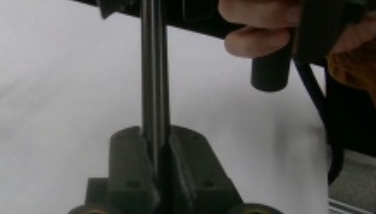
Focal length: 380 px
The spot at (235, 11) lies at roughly 228 mm from the camera.
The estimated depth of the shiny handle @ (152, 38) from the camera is 110 mm.
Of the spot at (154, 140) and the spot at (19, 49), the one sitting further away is the spot at (19, 49).
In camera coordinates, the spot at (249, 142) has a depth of 343 mm.
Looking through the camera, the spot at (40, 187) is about 237 mm away.
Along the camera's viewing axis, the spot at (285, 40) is 237 mm out.
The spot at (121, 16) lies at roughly 542 mm from the camera.
